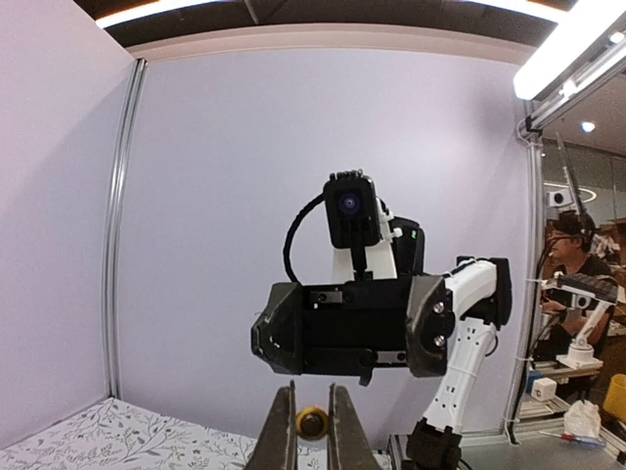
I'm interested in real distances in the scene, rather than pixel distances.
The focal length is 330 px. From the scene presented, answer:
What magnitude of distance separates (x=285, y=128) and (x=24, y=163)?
0.57 metres

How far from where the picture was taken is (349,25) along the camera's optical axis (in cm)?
198.3

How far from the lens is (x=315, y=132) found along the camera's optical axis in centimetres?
72.6

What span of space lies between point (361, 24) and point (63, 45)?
1.98 metres

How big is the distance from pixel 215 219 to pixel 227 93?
0.32 metres

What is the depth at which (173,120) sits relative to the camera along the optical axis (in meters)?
0.78

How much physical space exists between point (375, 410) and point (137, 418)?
554mm

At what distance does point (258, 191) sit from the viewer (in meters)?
0.73

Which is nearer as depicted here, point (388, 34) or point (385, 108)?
point (385, 108)

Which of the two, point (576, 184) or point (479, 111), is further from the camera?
point (479, 111)

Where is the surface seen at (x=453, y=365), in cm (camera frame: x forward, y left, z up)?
(47.0, -22.7, -21.4)

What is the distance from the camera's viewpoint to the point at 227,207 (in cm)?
74.1

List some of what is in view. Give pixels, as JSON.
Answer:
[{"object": "person", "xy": [577, 258]}]

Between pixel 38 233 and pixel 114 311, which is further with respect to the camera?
pixel 114 311

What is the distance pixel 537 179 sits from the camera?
2.093 feet

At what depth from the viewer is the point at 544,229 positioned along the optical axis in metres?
0.62

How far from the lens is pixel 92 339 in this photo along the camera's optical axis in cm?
69.4

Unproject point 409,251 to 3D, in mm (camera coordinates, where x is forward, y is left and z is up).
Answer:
(297, -90, -18)
